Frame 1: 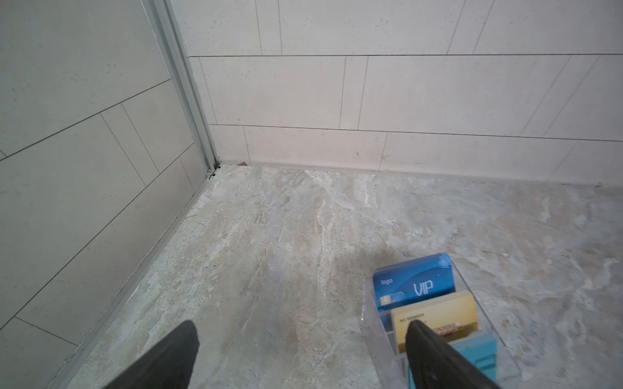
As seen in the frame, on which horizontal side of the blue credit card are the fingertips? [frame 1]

left

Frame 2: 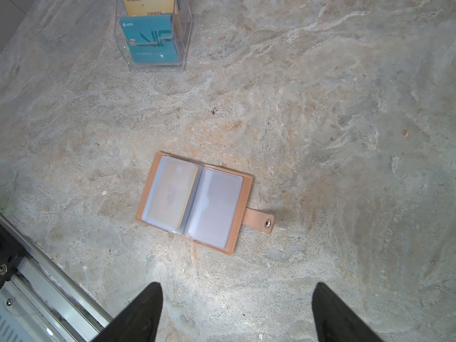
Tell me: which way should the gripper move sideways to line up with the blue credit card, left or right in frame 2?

left

